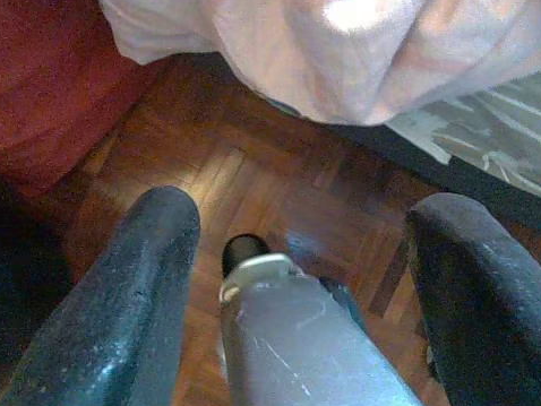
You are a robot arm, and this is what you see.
Tell me the distance from the camera to pixel 344,200.
Around 0.64 m.
Tell me the distance from the camera to pixel 179,271.
Around 0.08 m.
Tell me the distance from the camera to pixel 119,313.
Around 0.06 m.
